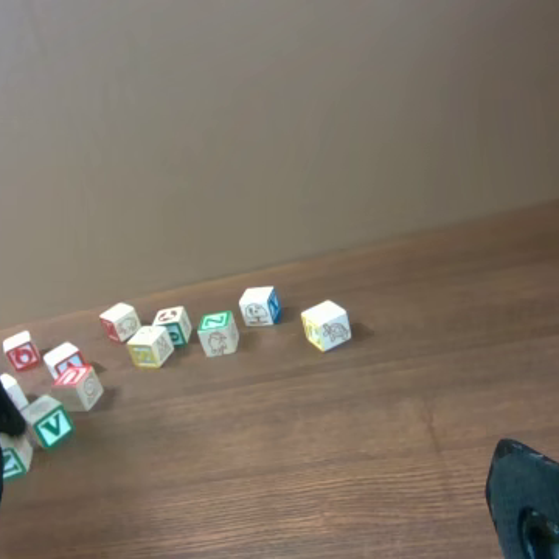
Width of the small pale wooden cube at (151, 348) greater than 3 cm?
yes
